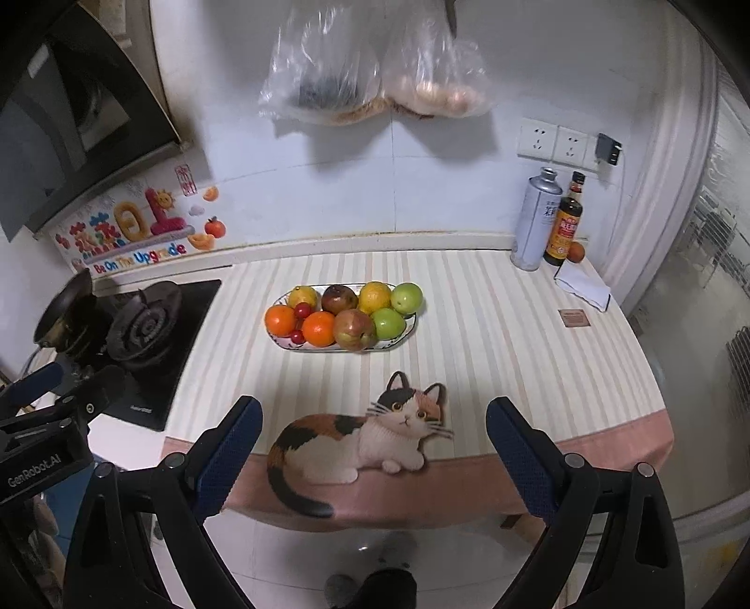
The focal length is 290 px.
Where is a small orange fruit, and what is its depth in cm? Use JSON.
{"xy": [318, 326], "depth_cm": 47.4}
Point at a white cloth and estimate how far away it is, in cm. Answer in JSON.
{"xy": [571, 278], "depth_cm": 56.6}
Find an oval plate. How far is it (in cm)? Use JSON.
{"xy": [285, 343], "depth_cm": 49.6}
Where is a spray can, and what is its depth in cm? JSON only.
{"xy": [543, 191], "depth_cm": 46.4}
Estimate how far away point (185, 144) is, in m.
0.398
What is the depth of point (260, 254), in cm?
68.1
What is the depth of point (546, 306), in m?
0.539
